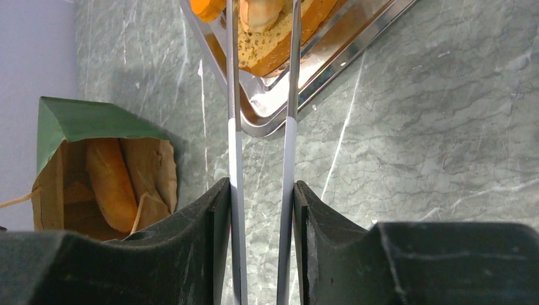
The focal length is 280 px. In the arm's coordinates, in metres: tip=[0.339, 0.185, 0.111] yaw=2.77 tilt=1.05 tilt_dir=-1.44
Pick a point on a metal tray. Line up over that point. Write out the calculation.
Metal tray: at (360, 18)
Going straight down, the gripper lands at: (349, 173)
Offset right in the picture: about 0.012 m
Offset up in the picture: about 0.123 m
Picture right, in the arm's axes = (cos(yaw), sin(yaw)) = (cos(2.77), sin(2.77)) = (-0.932, 0.363)
Picture up, in the arm's axes = (-sin(yaw), cos(yaw)) = (-0.363, -0.932)
Move = offset right * picture right + offset up * picture up = 0.012 * (-0.932, 0.363) + 0.123 * (-0.363, -0.932) = (-0.056, -0.110) m
Goal = tip + move = (0.339, 0.185) + (-0.056, -0.110) = (0.283, 0.075) m
Length of the move = sqrt((-0.056)^2 + (-0.110)^2) = 0.123 m
Lined up already (within 0.02 m)? 0.123 >= 0.02, so no
